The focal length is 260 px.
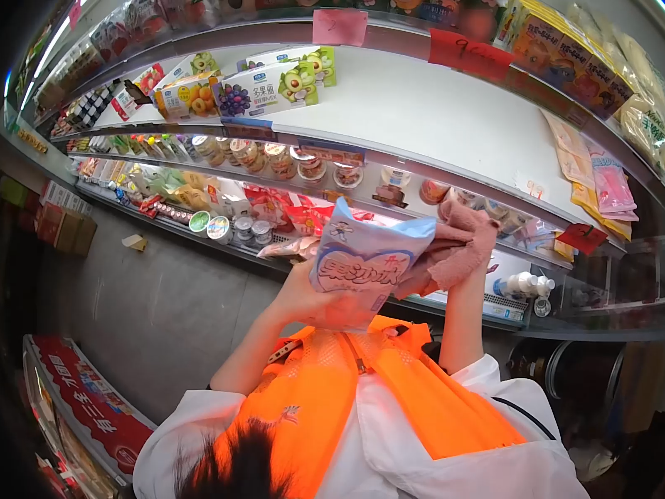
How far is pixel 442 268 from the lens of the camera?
308 mm

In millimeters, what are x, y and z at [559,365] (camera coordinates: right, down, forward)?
(1045, 561, 745)

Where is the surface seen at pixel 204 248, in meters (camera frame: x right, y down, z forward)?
(-0.755, -0.004, 1.367)

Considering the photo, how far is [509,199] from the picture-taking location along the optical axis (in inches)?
18.88

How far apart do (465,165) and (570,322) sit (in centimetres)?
99.4

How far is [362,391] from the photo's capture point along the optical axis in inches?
10.04

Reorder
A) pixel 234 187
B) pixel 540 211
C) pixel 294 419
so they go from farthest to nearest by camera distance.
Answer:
pixel 234 187 > pixel 540 211 > pixel 294 419

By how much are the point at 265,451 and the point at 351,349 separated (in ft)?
0.759

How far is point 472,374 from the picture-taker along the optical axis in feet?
0.956

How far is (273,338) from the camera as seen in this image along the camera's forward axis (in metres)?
0.350

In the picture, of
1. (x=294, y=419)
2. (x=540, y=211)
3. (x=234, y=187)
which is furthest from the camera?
(x=234, y=187)

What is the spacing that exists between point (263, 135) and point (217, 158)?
0.376 m

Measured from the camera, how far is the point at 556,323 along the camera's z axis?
2.665 feet

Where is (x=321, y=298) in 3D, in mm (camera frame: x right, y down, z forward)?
(-15, 66, 340)

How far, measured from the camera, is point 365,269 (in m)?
0.324

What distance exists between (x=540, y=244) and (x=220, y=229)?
126.4 cm

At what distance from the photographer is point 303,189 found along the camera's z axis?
821 millimetres

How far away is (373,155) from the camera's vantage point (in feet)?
1.692

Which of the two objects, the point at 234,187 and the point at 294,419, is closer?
the point at 294,419

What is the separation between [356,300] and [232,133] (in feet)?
1.690

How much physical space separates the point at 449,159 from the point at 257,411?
1.842ft

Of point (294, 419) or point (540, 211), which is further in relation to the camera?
point (540, 211)
